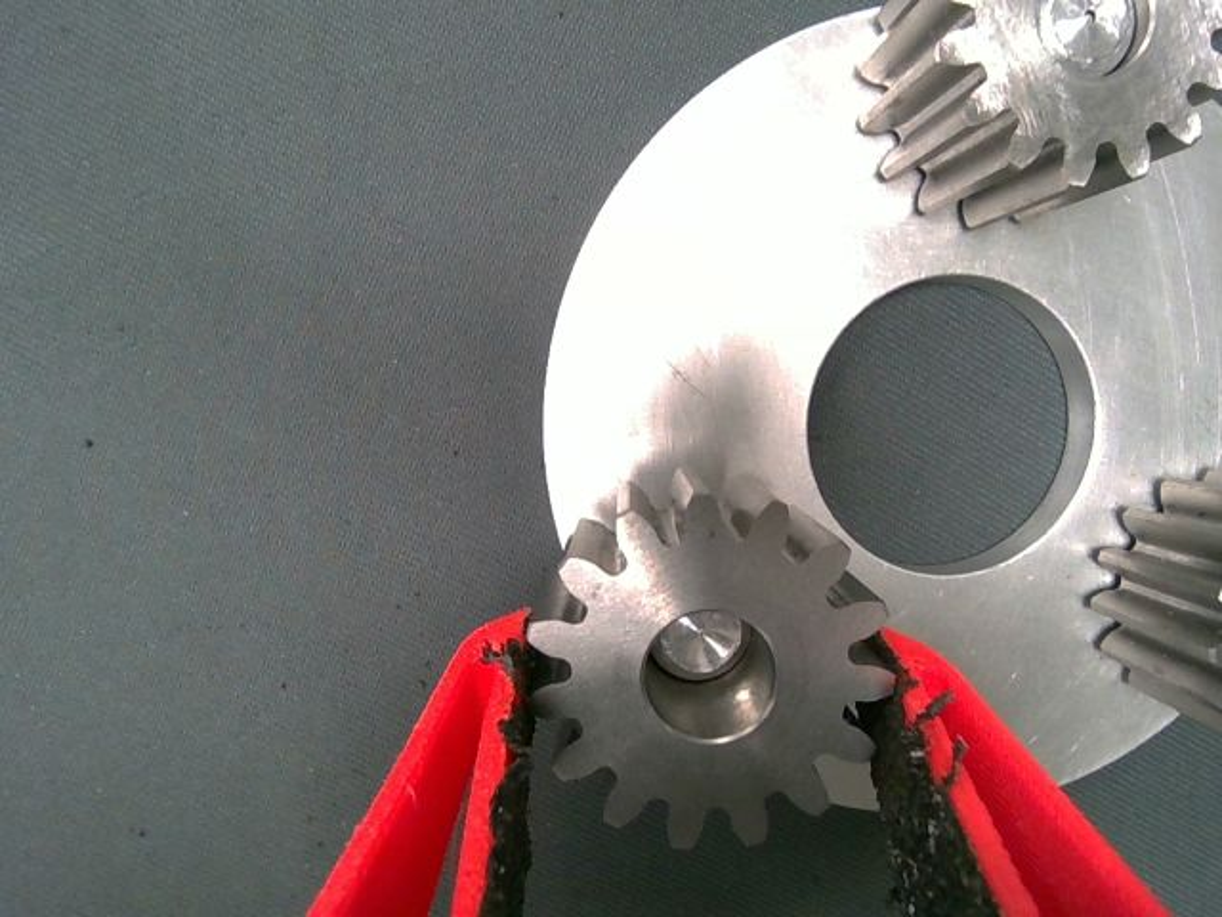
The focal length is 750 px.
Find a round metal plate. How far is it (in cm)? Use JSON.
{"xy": [749, 234], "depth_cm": 12.2}
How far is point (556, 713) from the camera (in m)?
0.084
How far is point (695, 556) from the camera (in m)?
0.082
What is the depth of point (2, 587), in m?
0.126
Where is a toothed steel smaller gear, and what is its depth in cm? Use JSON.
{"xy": [701, 631], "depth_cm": 9.5}
